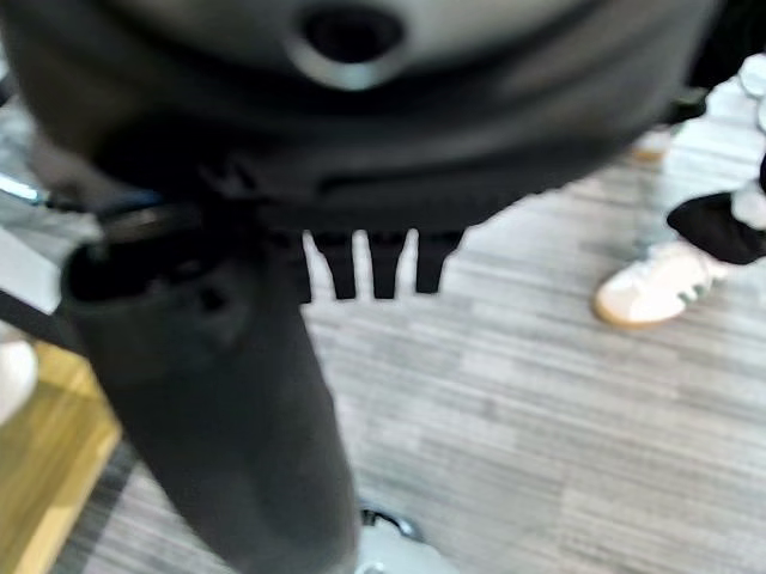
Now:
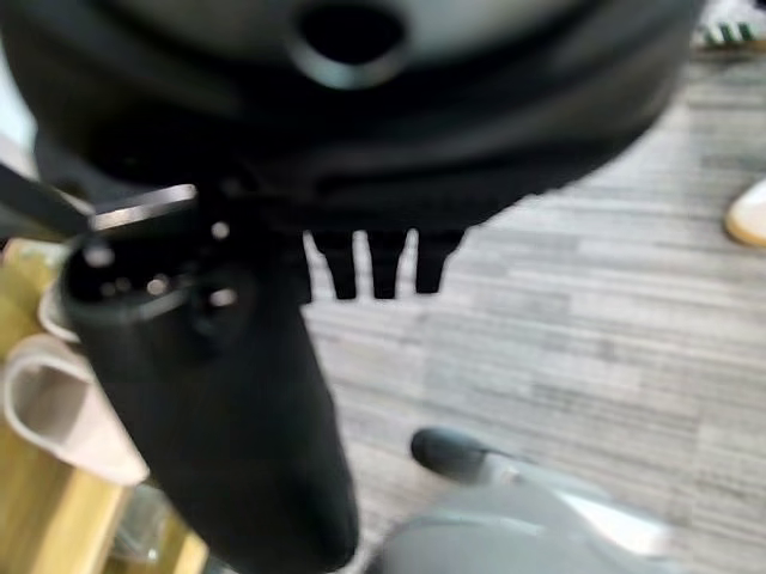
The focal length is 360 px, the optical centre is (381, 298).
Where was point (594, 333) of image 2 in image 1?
[479, 391]
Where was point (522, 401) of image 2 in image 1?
[409, 457]
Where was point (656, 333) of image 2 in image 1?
[533, 396]
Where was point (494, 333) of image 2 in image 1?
[391, 384]
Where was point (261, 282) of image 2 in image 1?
on the gripper
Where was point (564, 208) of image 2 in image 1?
[464, 272]
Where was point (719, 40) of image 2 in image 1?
hidden
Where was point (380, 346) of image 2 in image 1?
hidden
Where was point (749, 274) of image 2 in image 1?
[611, 350]
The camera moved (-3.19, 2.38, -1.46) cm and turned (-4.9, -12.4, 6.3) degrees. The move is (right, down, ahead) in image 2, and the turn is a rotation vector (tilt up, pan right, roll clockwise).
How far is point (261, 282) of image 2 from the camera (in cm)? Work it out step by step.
In image 1: it moves with the camera, so can't triangulate
Depth ~ 6.5 cm
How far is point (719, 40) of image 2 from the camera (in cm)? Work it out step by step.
In image 1: hidden, so can't triangulate
Depth ~ 63.6 cm
